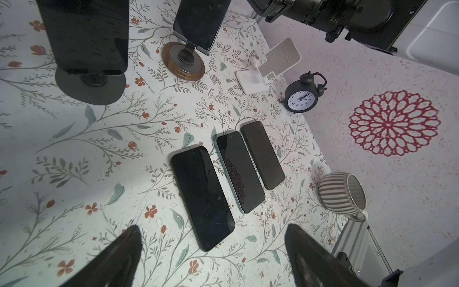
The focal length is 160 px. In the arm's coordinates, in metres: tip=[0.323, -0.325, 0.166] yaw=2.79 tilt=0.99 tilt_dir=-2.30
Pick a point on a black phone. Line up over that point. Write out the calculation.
Black phone: pixel (239, 169)
Going straight down, the gripper lands at: (155, 227)
Offset right in the picture ≈ 0.147 m
Offset up in the picture ≈ 0.093 m
Picture right, in the arm's axes = (cos(yaw), sin(yaw)) = (cos(2.79), sin(2.79)) = (-0.939, 0.344)
Picture up, in the arm's axes = (-sin(yaw), cos(yaw)) = (-0.344, -0.939)
Move = offset right × picture right + offset up × picture up = 0.147 × (-0.939, 0.344) + 0.093 × (-0.344, -0.939) = (-0.170, -0.037) m
Goal = tip + move = (0.323, -0.325) + (-0.170, -0.037) = (0.153, -0.362) m
Length of the move = √((-0.170)² + (-0.037)²) = 0.174 m
Lined up before moving (within 0.02 m)? 0.174 ≥ 0.02, so no
